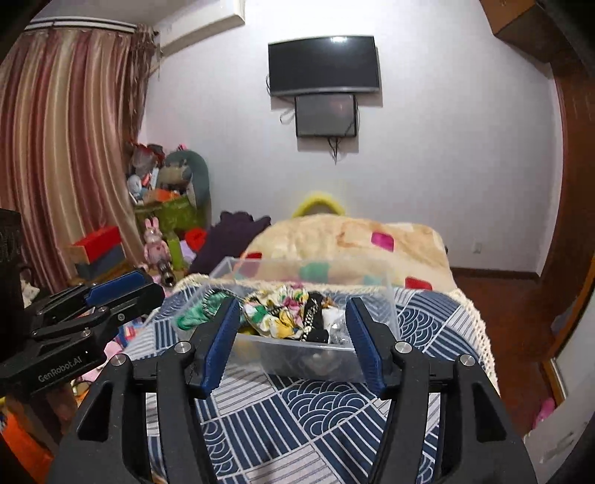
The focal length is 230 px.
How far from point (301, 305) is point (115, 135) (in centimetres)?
205.3

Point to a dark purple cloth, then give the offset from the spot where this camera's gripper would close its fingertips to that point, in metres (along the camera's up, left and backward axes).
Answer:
[231, 234], offset (0.087, 0.230, -0.735)

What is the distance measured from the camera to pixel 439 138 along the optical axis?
3.819ft

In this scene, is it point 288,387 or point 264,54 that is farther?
point 264,54

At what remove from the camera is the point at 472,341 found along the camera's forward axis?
21.2 centimetres

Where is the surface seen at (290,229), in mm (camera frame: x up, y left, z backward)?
(67, -1, -861)

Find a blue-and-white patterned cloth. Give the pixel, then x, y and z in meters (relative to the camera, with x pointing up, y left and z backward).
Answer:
(297, 420), at (-0.177, -0.007, -0.187)

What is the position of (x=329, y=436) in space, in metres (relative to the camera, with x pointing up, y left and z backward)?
(-0.182, -0.038, -0.164)

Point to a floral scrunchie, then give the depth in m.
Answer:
(277, 315), 0.248 m

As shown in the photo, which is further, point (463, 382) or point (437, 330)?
point (437, 330)

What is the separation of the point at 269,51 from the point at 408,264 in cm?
158.6

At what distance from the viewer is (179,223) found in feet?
5.06

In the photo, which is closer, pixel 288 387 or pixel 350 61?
pixel 288 387

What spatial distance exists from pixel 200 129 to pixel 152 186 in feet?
1.97

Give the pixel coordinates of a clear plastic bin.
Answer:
(297, 357)

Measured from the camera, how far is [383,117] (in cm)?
123.3

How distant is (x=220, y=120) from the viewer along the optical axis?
1527 mm

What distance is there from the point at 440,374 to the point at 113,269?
1.26m

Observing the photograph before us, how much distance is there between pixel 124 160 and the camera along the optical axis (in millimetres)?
1502

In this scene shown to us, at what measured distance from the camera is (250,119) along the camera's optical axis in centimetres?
147.3

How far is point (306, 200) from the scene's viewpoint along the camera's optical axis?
161.0 cm
